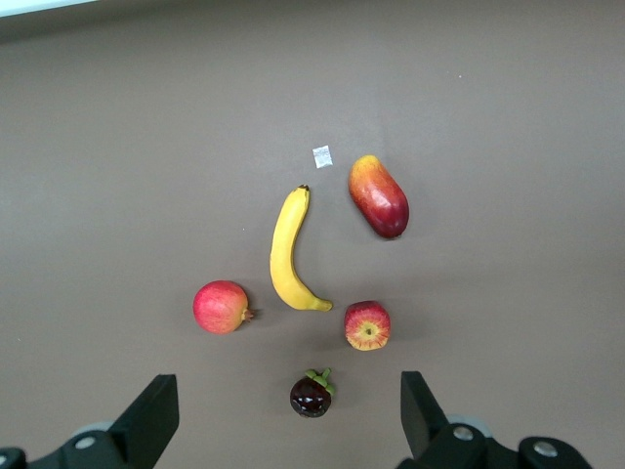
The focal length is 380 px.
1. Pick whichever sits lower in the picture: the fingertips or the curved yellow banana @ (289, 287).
the fingertips
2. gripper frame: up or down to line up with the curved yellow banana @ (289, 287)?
down
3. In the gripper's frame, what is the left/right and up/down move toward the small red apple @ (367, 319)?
right 3.2in, down 3.1in
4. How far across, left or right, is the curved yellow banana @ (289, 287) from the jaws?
left 1.1in
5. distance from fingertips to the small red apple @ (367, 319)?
14.5in
